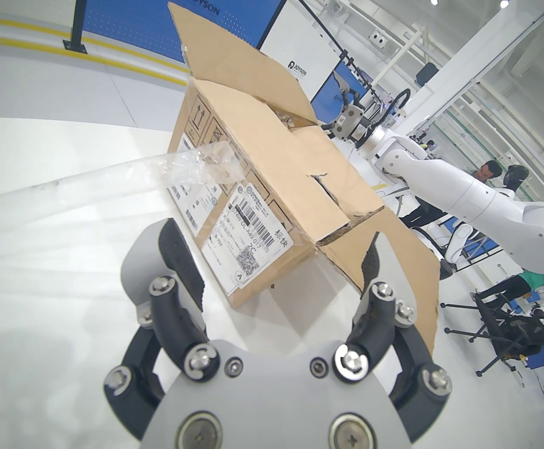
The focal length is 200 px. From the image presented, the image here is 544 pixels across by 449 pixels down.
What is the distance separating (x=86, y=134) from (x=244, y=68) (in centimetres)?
25.7

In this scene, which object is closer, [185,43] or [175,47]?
[185,43]

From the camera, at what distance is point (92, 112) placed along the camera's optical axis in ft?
3.450

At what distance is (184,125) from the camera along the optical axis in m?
0.257

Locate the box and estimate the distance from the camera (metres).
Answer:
[272, 178], 0.196 metres

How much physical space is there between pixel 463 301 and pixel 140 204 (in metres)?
4.103

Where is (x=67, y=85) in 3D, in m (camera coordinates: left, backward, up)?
(1.209, -1.052, 0.800)

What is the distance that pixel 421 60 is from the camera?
628.3 cm

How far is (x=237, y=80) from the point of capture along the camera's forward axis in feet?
0.901

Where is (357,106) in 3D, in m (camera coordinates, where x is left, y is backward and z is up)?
(-0.169, -0.424, 0.251)

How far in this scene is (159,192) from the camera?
305 millimetres

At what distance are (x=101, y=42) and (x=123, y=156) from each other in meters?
2.001

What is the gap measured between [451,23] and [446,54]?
3.133ft

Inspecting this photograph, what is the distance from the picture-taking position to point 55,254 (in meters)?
0.192

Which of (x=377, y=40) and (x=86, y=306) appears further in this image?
(x=377, y=40)

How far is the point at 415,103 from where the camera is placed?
5.699 meters

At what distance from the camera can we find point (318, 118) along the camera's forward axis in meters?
3.782

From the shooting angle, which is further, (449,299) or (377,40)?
(377,40)
